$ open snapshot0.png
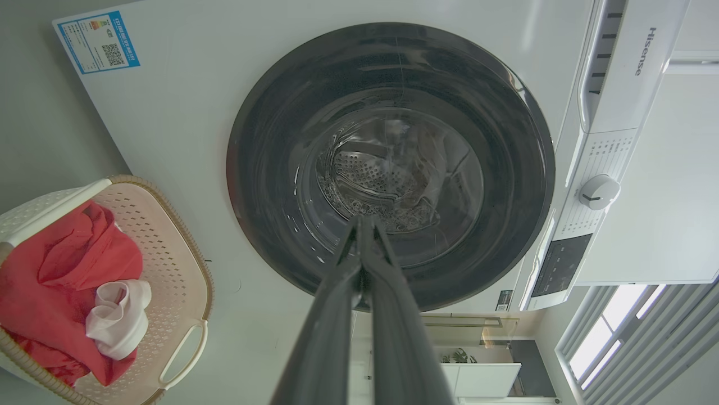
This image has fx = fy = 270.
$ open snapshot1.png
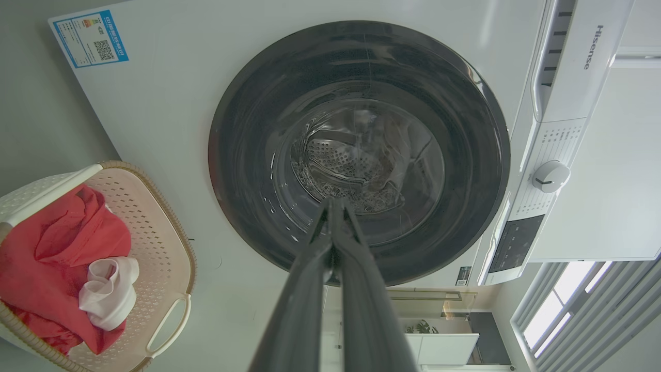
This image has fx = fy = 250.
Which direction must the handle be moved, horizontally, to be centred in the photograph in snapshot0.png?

right

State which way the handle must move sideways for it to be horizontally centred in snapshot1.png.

right

